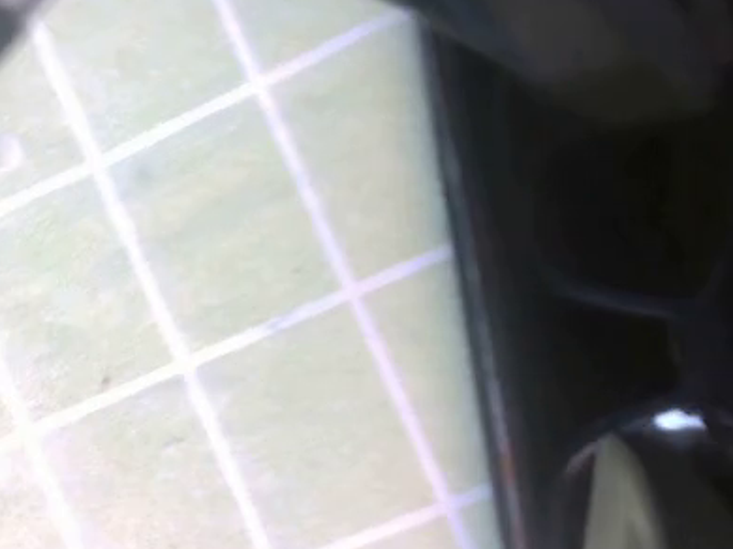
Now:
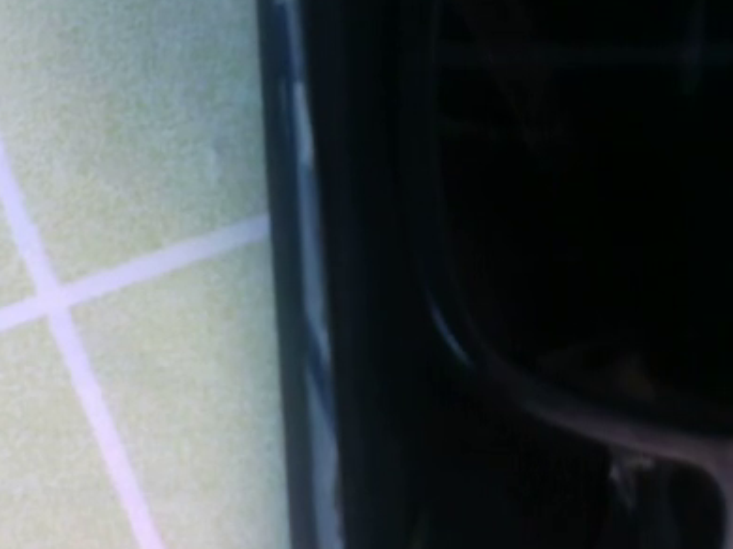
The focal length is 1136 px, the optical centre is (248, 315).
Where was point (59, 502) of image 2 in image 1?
[361, 416]
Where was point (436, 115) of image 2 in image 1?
[571, 161]
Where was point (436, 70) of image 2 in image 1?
[568, 135]
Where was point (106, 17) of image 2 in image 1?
[374, 129]
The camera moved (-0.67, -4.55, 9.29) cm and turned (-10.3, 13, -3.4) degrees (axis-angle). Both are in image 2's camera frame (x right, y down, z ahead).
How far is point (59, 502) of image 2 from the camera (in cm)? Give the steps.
Match in image 1: (361, 416)
Lens distortion: small
With the camera's turn undone = (361, 416) rotated by (10.3, -13, 3.4) degrees = (101, 209)
Shift in y = 209 - 502 = -293 px
Pixels from centre = 209 - 315 = -106 px
Depth = (focal length * move down - pixels from centre * move ahead) / shift = (1136 * (-4.55) - (-106) * 9.29) / (-293) = (-5168.8 - (-984.74)) / (-293) = -4184.06 / (-293) = 14.3 cm
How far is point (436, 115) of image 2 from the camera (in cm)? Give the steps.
Match in image 1: (571, 161)
Lens distortion: small
With the camera's turn undone = (571, 161) rotated by (10.3, -13, 3.4) degrees = (326, -33)
Shift in y = -33 - 115 = -148 px
Pixels from centre = -33 - 315 = -348 px
Depth = (focal length * move down - pixels from centre * move ahead) / shift = (1136 * (-4.55) - (-348) * 9.29) / (-148) = (-5168.8 - (-3232.92)) / (-148) = -1935.88 / (-148) = 13.1 cm
